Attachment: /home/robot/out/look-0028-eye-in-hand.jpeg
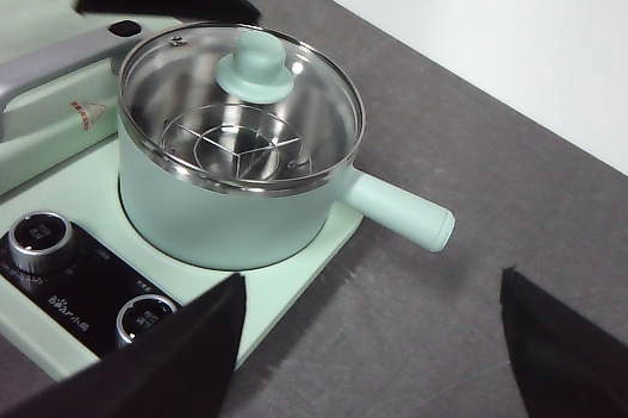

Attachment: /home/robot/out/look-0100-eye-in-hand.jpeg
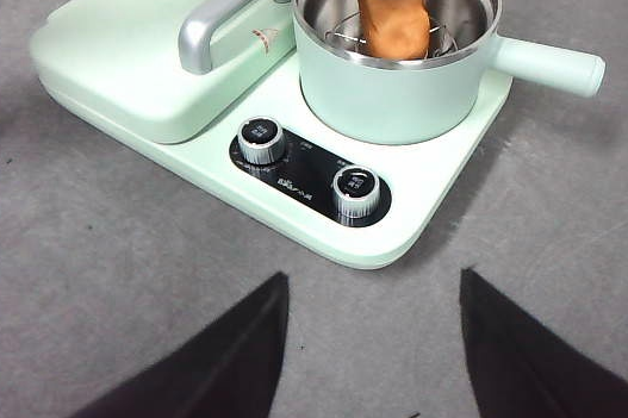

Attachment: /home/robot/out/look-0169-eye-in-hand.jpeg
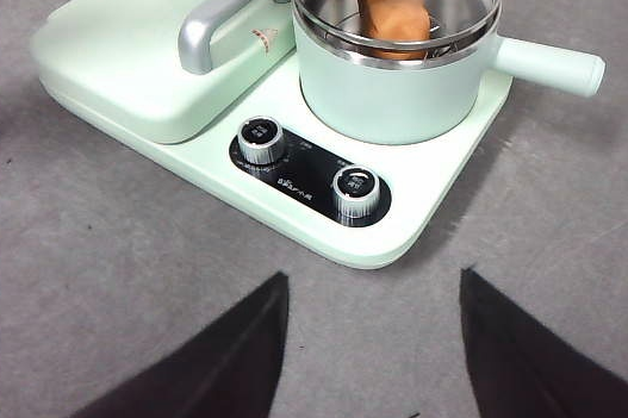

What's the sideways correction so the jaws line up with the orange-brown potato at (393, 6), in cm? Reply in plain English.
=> With respect to the gripper tips, the lateral displacement of the orange-brown potato at (393, 6) is 1.5 centimeters right.
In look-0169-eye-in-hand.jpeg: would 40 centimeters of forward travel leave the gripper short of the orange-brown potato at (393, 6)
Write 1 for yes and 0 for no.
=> 0
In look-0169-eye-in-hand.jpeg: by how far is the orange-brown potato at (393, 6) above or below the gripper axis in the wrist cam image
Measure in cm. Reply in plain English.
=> According to the wrist camera, the orange-brown potato at (393, 6) sits relative to the claw's center line at 3.4 centimeters up.
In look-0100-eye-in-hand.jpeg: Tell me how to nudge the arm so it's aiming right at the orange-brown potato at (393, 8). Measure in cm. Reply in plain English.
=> For a straight-on approach to the orange-brown potato at (393, 8), shift the end effector 1.5 centimeters right and 3.3 centimeters up.
